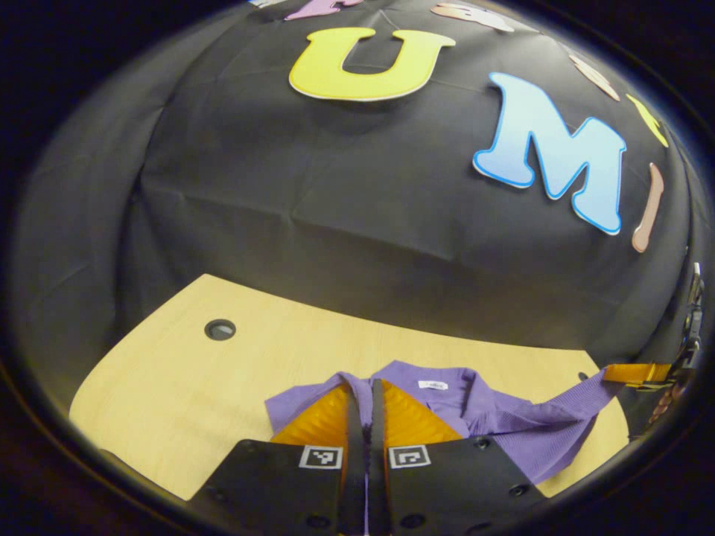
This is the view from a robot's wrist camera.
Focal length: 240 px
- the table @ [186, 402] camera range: 20.5 centimetres
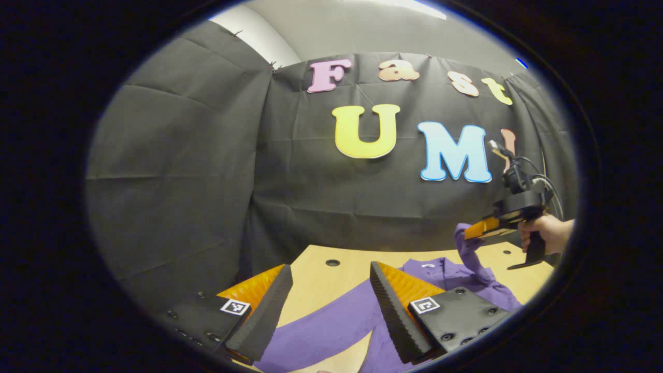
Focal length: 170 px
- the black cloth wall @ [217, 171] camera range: 70.7 centimetres
